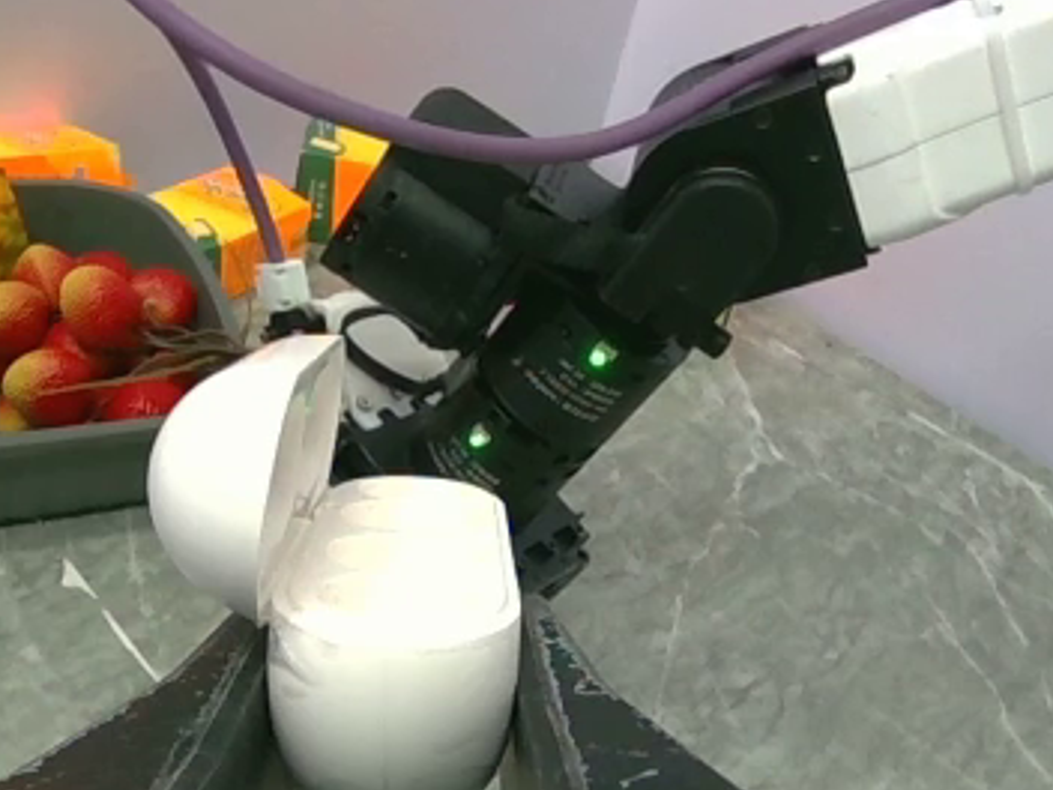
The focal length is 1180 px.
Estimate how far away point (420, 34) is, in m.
0.893
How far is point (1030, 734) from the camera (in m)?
0.574
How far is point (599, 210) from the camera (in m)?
0.362
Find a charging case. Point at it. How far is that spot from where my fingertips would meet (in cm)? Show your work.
Where the fingertips would meet: pixel (410, 613), depth ≈ 14.9 cm
Charging case: pixel (378, 579), depth ≈ 11.3 cm
Ahead = object depth − fingertip depth = 11.3 − 14.9 = -3.6 cm
Right of the fingertips ≈ -0.2 cm
Down from the fingertips ≈ -0.8 cm
Total distance = √(ahead² + right² + down²) = √((-3.6)² + (-0.2)² + (-0.8)²) = 3.7 cm
